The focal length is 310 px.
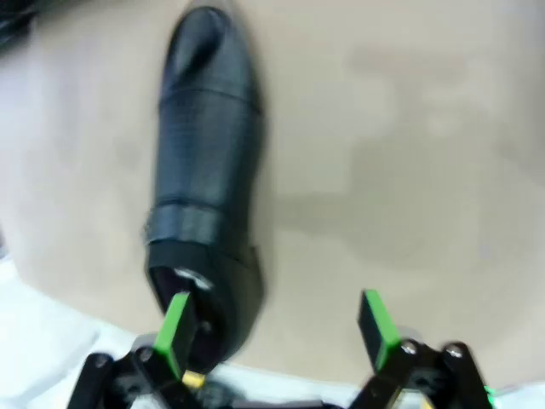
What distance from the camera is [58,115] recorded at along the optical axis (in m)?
0.30

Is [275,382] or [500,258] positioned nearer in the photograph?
[500,258]

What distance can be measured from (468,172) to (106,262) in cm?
40.8

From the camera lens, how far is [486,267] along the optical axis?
0.738 ft

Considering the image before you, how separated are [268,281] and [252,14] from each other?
236 mm

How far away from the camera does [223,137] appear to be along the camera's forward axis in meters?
0.20

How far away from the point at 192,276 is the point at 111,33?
0.25 metres

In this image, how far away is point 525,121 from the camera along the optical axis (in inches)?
6.85

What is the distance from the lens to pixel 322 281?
0.28 metres

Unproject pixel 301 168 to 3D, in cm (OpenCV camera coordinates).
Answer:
(2.2, -3.4, 24.3)

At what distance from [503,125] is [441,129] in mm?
54

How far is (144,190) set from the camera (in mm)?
296

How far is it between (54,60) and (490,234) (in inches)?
19.21

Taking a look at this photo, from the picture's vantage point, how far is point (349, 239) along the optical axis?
0.25 m

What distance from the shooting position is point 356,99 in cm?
21.1

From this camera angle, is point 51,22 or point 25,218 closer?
point 51,22

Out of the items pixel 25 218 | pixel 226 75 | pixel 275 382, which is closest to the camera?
pixel 226 75

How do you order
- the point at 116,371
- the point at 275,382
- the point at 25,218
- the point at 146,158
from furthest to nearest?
1. the point at 275,382
2. the point at 25,218
3. the point at 146,158
4. the point at 116,371

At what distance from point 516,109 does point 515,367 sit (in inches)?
11.42

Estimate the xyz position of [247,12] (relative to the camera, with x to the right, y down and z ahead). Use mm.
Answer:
(-20, -154, 206)

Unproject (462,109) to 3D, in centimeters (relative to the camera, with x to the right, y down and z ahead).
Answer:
(13.9, -7.5, 18.9)

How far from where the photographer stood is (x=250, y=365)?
346 millimetres

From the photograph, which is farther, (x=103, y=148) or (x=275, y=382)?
(x=275, y=382)
